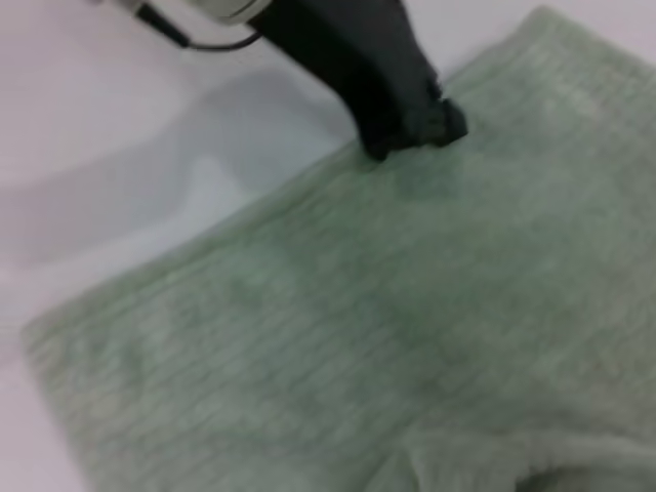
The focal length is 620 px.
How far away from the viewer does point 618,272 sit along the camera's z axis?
0.299m

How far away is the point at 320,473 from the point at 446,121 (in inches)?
7.52

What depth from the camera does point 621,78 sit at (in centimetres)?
36.2

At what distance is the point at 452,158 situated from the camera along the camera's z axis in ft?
1.127

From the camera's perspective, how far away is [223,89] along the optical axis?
0.391 meters

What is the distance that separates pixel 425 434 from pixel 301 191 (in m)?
0.145

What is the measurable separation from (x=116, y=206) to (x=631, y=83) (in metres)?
0.301

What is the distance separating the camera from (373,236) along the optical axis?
322mm

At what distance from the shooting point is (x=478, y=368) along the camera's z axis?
0.281 m

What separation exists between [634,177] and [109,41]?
13.41 inches

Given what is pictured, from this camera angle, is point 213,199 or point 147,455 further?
point 213,199

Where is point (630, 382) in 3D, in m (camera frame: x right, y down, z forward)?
(0.128, 0.059, 0.272)

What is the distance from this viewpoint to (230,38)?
41.5cm

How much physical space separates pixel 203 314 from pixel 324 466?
9.5cm

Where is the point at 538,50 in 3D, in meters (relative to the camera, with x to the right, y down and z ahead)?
(0.123, -0.119, 0.380)

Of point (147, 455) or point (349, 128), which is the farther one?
point (349, 128)

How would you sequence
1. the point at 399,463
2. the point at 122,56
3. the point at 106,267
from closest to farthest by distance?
the point at 399,463 → the point at 106,267 → the point at 122,56

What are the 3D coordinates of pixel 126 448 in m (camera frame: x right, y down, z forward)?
(-0.091, 0.088, 0.275)

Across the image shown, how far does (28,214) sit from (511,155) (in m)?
0.270

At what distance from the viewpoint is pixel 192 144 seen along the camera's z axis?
0.369 meters

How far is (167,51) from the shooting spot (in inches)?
16.30

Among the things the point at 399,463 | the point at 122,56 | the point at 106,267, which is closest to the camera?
the point at 399,463
